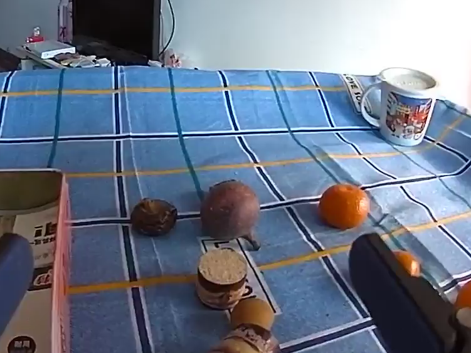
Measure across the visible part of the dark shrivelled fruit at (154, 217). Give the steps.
Real size ≈ 3.9 cm
Edges: (130, 216), (176, 219)
Apparent size = √((176 - 130)² + (219 - 216)²) = 46 px
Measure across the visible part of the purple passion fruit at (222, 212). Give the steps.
Real size ≈ 4.8 cm
Edges: (199, 211), (259, 215)
Apparent size = √((259 - 199)² + (215 - 211)²) = 60 px
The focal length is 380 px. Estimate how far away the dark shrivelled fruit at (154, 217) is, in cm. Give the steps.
Depth = focal length × real size / apparent size = 380 × 3.9 / 46 = 32.2 cm
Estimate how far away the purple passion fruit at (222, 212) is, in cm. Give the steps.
Depth = focal length × real size / apparent size = 380 × 4.8 / 60 = 30.4 cm
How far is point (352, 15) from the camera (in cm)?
122.9
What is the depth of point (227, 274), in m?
0.238
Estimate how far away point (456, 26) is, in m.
0.968
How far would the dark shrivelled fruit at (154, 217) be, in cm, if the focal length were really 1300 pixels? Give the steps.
Depth = focal length × real size / apparent size = 1300 × 3.9 / 46 = 110.2 cm
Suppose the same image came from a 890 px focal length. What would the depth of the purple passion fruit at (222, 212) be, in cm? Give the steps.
Depth = focal length × real size / apparent size = 890 × 4.8 / 60 = 71.2 cm
